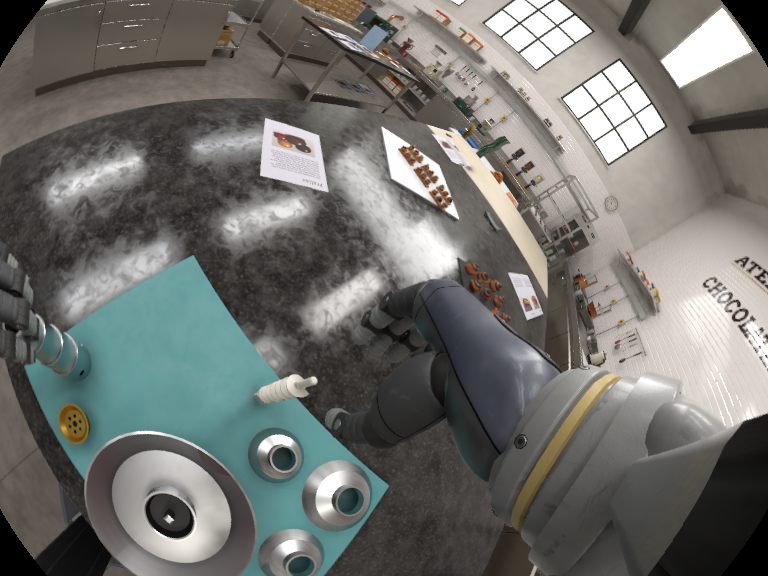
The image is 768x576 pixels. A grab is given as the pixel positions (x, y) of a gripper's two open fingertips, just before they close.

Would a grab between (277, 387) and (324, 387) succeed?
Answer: Yes

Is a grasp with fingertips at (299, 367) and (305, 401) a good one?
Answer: Yes

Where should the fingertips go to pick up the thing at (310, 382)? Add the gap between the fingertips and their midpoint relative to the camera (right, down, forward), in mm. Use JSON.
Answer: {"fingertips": [[283, 378], [317, 390]], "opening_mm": 39, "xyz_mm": [-87, 101, 257]}

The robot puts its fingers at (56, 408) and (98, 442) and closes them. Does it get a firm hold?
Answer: Yes

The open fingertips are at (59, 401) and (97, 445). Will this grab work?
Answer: Yes

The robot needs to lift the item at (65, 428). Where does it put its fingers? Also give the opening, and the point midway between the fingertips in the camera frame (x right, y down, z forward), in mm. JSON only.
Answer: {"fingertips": [[73, 397], [83, 450]], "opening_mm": 80, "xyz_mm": [-439, 194, 156]}

